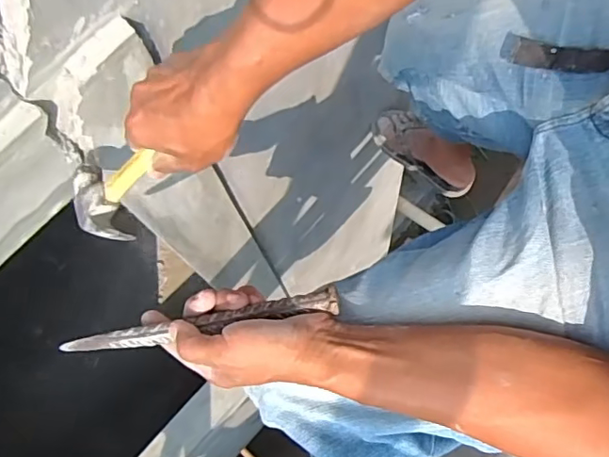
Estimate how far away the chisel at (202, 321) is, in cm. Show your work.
Edge pixels: (59, 348), (338, 298)
True size ~ 21.3 cm
Apparent size = sqrt((338 - 59)**2 + (348 - 298)**2) = 283 px
Focal length ~ 560 px
Depth = focal length * true size / apparent size = 560 * 21.3 / 283 = 42.1 cm
